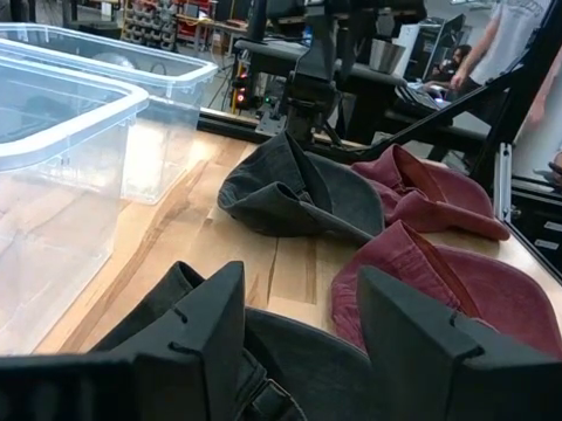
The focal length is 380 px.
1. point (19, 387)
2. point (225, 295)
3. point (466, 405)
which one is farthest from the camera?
point (225, 295)

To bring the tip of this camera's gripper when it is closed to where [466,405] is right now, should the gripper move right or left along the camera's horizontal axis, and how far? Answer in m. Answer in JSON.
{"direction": "right", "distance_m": 0.022}

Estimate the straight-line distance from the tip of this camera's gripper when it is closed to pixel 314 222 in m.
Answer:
0.269

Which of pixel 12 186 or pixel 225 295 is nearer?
pixel 225 295

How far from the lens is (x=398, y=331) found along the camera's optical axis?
0.264 feet

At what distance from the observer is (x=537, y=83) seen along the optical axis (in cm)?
70.1

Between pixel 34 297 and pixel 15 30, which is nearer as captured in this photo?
pixel 34 297

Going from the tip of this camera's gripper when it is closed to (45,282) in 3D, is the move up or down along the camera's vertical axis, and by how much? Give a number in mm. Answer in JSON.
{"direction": "down", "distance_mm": 26}

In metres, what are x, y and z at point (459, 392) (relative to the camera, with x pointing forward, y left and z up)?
(0.061, -0.029, -0.029)

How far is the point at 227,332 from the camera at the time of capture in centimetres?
7.7

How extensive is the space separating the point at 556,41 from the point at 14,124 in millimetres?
833

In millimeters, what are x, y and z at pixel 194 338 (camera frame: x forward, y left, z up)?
(63, 14, -21)

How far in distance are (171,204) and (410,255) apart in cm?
23.1

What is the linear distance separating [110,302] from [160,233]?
0.087 m

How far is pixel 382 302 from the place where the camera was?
8.8 cm

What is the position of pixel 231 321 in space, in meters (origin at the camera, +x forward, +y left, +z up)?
(0.081, 0.011, -0.024)

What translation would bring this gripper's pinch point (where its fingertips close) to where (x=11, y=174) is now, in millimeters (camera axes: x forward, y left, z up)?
(79, 145, 38)

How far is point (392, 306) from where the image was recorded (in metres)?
0.082

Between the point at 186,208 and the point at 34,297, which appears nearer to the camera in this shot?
the point at 34,297

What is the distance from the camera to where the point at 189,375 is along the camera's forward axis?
53 mm

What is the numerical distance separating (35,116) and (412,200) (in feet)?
1.401

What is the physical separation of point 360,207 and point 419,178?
0.483ft

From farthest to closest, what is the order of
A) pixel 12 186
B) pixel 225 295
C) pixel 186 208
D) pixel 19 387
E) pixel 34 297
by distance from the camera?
pixel 186 208, pixel 34 297, pixel 12 186, pixel 225 295, pixel 19 387

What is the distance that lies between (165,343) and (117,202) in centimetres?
28.3

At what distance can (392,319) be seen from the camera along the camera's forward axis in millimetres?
83

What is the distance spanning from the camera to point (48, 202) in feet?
0.726

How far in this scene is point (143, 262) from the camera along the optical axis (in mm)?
291
